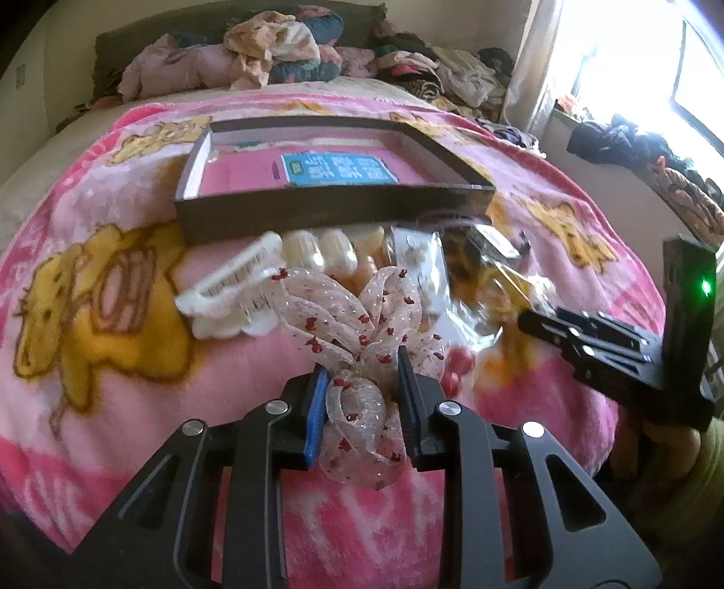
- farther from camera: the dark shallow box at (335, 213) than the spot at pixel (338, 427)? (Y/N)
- Y.
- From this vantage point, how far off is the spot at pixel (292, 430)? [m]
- 0.072 metres.
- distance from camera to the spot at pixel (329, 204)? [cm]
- 20.7 centimetres.
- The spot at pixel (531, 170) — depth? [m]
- 0.488 metres.
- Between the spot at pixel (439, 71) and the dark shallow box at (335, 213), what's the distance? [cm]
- 177.8 centimetres.
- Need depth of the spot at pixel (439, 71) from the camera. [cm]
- 131.3 centimetres.
